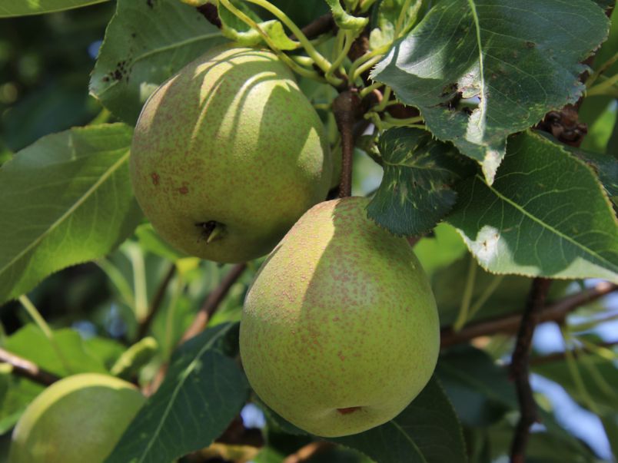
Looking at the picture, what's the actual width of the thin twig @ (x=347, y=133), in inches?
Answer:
0.2 inches
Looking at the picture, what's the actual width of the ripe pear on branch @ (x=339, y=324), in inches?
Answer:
2.8 inches
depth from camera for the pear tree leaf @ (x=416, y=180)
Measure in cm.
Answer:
36.4 centimetres
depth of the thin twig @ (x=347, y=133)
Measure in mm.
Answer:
398 millimetres
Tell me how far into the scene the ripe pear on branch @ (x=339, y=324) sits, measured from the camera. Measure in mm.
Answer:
338 millimetres
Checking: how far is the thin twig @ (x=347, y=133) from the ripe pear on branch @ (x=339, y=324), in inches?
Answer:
3.3 inches
